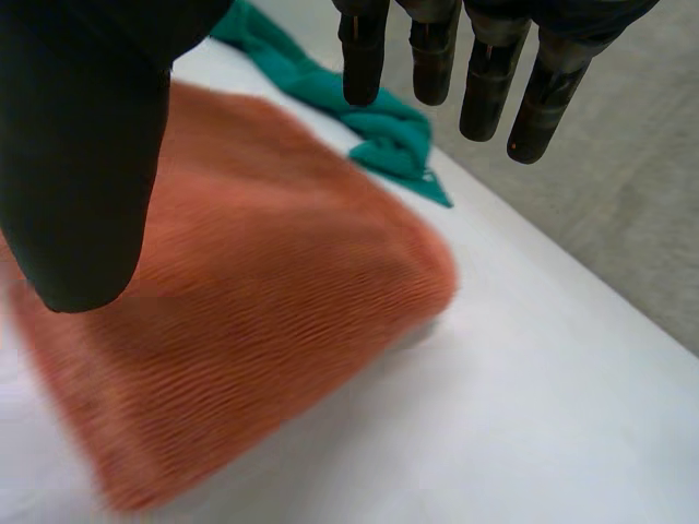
Input: Estimate, in the real 3D scene, the distance from the point at 350,473 to the point at 670,231. Report lengths in cm.
Output: 58.2 cm
Input: Estimate, in the real 3D scene, the distance from the point at 604,245 to the point at 647,312. Report lengths in cm.
Output: 10.5 cm
Input: Estimate, in the real 3D scene, the distance from the point at 435,209 to the point at 544,219. Report lengths in cm.
Output: 28.3 cm
Input: what is distance of the point at 670,231 to the camera
Report lengths in cm.
Output: 55.3 cm
Input: From the camera's point of view, is the point at 604,245 more than 80 cm away?
Output: No
Input: Estimate depth: the point at 647,312. Report lengths in cm.
Output: 57.3 cm
Input: How far from the camera would you say the point at 350,473 is (cm)?
Output: 16.7 cm
Input: Tell me if the point at 387,114 is beyond 100 cm from the camera.
Output: No
